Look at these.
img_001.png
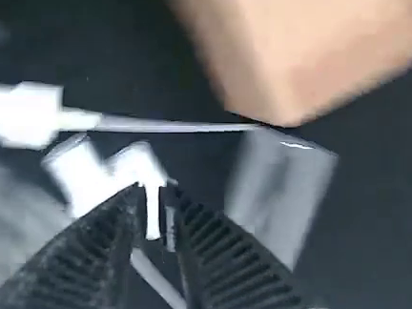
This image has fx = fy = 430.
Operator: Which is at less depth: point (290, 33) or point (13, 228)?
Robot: point (13, 228)
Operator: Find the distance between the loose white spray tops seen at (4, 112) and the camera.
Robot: roughly 185 mm
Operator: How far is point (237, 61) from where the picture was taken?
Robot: roughly 186 mm
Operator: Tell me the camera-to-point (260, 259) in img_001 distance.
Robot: roughly 106 mm
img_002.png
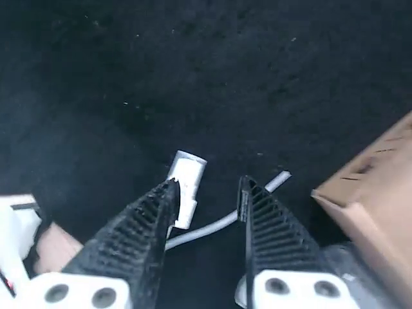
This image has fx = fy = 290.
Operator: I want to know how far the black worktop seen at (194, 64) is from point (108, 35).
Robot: roughly 65 mm
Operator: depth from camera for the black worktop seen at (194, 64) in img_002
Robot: roughly 196 mm
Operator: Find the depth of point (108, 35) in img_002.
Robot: roughly 204 mm
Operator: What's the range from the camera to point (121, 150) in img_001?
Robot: roughly 208 mm
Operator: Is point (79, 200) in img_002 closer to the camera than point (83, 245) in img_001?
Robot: no
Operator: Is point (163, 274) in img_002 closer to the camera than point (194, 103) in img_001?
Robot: yes
